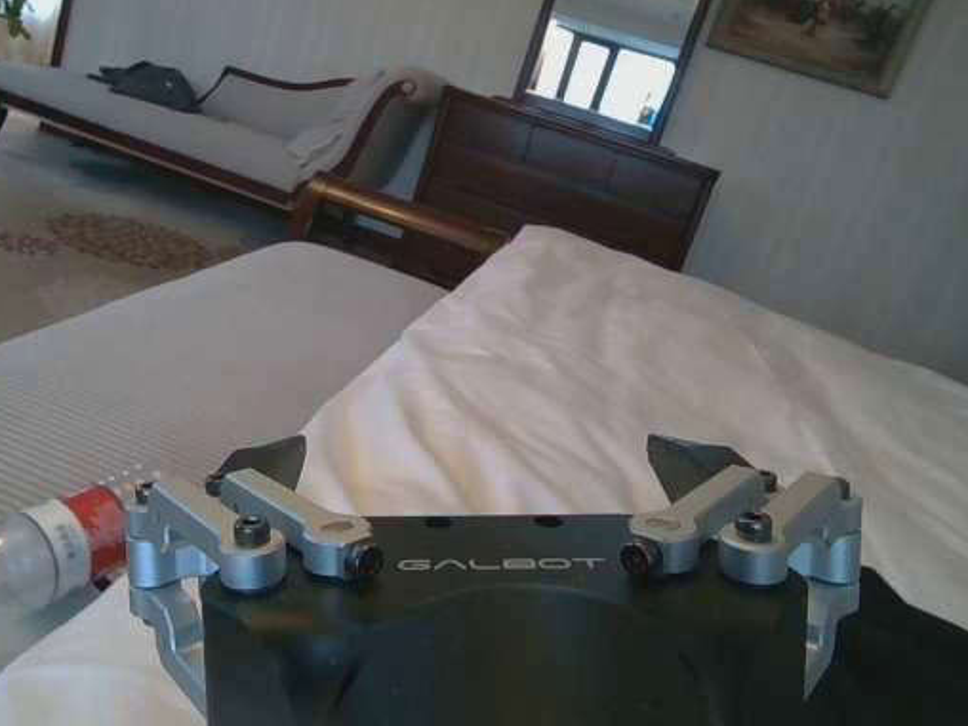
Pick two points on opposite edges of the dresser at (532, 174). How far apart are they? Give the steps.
True size: about 110.5 cm
Edges: (431, 144), (698, 223)
Size in pixels = sqrt((698 - 431)^2 + (223 - 144)^2) = 278 px
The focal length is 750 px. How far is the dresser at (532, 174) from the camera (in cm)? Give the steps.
Depth = focal length * true size / size in pixels = 750 * 110.5 / 278 = 298.1 cm
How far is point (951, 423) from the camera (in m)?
1.012
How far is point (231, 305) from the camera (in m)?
1.130
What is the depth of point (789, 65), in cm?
315.2
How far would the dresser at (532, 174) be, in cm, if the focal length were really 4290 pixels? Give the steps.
Depth = focal length * true size / size in pixels = 4290 * 110.5 / 278 = 1705.2 cm
